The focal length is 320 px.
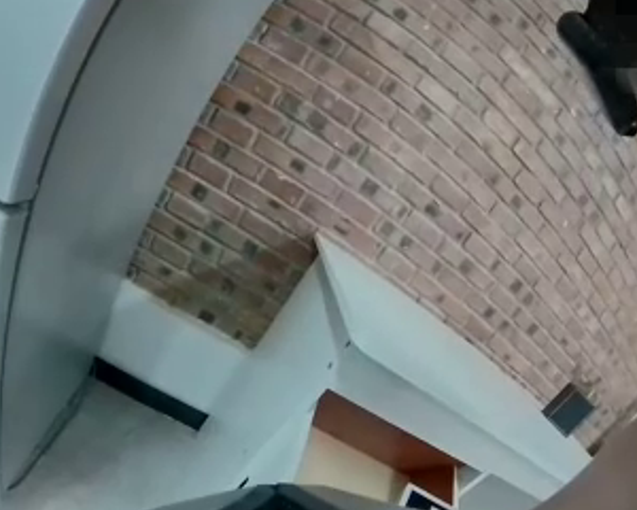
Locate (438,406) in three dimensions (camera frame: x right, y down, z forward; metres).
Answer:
(0.148, 0.173, 0.346)

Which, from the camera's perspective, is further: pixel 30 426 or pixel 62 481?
pixel 62 481

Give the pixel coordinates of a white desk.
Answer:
(427, 353)

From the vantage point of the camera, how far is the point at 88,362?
0.733 metres

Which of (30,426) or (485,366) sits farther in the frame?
(485,366)

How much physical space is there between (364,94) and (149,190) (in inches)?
21.86

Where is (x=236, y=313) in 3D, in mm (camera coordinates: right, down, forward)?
(-234, 164, 891)

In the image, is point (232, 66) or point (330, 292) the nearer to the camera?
point (330, 292)

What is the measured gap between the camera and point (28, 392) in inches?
14.99

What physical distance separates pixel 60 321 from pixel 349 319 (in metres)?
0.490

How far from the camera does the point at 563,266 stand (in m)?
0.969

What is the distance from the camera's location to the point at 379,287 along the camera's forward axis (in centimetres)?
67.7

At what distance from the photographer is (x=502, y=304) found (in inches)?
38.40

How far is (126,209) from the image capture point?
1.775ft

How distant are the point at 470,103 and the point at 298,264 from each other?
2.075 ft

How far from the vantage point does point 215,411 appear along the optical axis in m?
0.819

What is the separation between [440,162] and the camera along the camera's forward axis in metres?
0.856

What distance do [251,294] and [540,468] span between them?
760 mm
